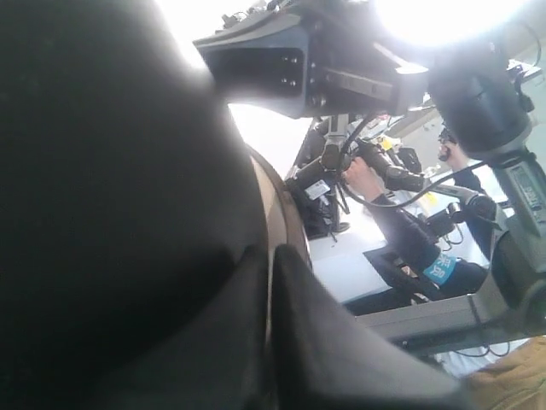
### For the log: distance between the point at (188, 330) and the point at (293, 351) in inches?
0.7in

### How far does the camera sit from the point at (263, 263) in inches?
4.1in

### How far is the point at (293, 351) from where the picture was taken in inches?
2.8in

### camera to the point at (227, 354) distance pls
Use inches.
2.5in

